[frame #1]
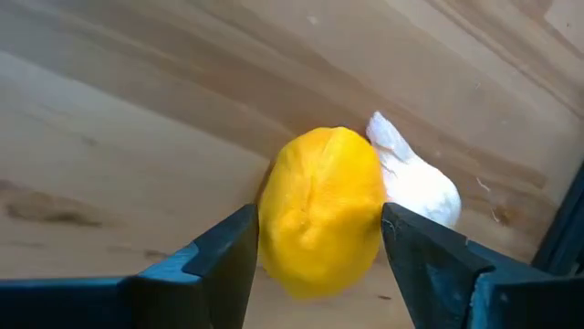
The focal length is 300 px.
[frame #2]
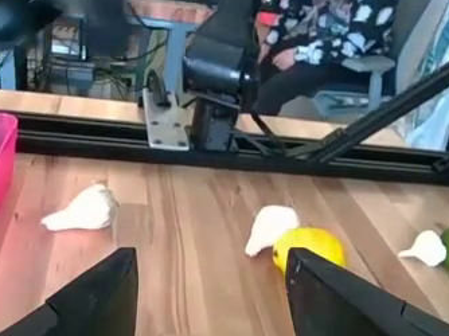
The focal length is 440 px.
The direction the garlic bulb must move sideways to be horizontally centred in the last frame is right.
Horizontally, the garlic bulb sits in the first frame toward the right.
